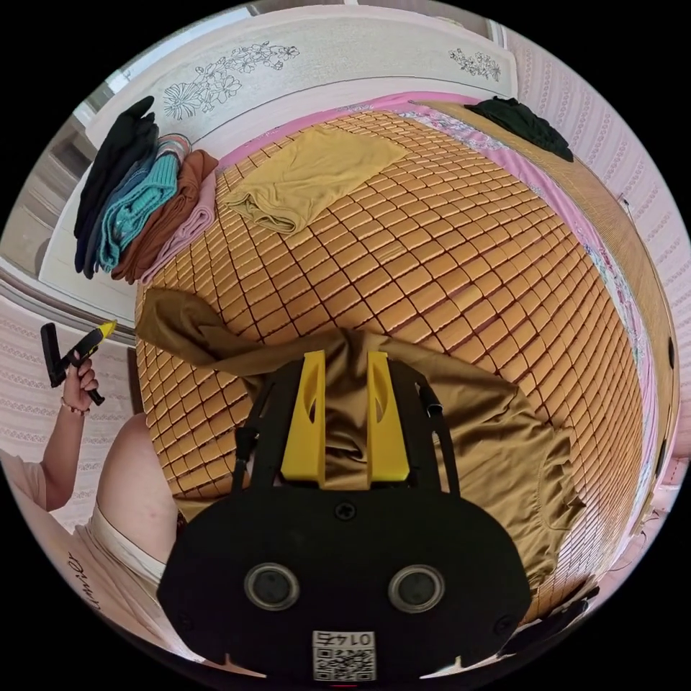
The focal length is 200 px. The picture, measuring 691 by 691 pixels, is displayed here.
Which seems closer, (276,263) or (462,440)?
(462,440)

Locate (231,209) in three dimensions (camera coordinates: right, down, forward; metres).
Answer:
(-0.214, -0.265, 0.281)

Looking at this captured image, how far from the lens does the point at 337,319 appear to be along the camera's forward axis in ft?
0.69

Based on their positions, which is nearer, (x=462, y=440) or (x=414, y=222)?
(x=462, y=440)

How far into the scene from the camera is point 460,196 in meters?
0.22

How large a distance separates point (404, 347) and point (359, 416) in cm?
7.9

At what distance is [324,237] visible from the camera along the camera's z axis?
0.23m

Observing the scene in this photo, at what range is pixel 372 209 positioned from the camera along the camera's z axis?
232mm

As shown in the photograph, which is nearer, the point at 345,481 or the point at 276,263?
the point at 345,481

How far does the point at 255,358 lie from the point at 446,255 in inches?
9.75

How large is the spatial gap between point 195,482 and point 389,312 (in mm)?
334

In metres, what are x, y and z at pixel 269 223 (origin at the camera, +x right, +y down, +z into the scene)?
(-0.113, -0.189, 0.246)

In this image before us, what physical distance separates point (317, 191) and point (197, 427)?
1.216 ft

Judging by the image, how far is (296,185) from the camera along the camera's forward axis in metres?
0.25

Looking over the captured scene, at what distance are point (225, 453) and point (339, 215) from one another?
1.109 ft

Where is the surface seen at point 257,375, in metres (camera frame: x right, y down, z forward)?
(-0.099, 0.024, 0.208)

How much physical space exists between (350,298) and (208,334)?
0.18 m

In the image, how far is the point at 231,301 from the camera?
234 mm

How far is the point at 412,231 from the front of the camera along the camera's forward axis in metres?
0.22

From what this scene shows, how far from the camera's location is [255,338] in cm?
21.8

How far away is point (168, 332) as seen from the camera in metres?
0.23
